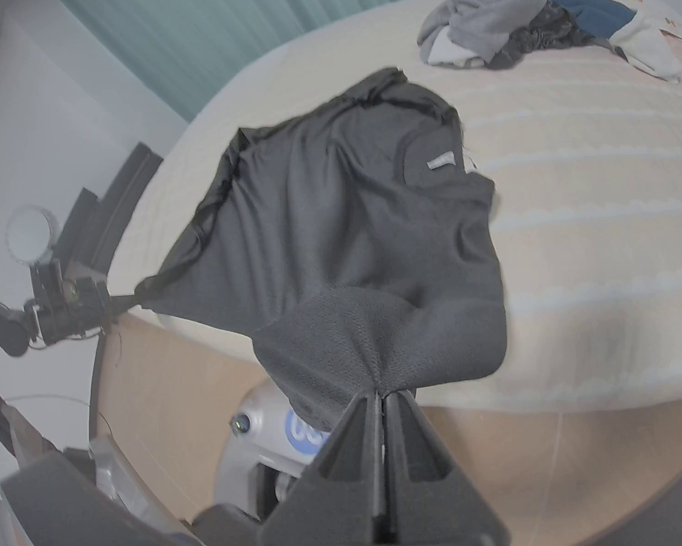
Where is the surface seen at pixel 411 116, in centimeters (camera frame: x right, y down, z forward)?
(9.0, -21.1, 27.5)

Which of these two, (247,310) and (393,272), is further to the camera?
(247,310)

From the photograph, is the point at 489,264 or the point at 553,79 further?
the point at 553,79

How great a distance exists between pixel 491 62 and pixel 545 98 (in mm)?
113

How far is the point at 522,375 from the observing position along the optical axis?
0.136 meters

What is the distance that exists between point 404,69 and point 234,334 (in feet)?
1.697

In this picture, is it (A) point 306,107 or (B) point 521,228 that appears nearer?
(B) point 521,228

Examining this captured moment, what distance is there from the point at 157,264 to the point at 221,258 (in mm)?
303

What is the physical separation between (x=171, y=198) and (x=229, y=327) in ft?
1.865

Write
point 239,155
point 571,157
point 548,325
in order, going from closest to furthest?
1. point 548,325
2. point 571,157
3. point 239,155

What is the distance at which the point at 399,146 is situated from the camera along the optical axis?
0.264 meters

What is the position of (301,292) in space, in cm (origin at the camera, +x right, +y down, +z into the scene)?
(-3.9, 2.0, 24.0)

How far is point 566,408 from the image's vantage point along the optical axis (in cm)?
11.9

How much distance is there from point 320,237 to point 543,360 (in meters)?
0.227

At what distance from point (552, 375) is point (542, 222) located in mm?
129

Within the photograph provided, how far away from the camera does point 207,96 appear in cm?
171.0

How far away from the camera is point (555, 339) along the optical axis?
0.426 ft

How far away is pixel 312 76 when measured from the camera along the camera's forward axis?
513mm

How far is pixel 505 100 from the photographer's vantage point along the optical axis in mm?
221

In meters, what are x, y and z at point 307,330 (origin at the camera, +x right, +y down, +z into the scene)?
(-0.018, 0.030, 0.125)

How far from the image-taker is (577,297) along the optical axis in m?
0.129

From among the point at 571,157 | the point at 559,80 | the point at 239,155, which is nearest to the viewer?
the point at 571,157

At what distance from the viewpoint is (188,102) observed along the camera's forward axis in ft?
5.810
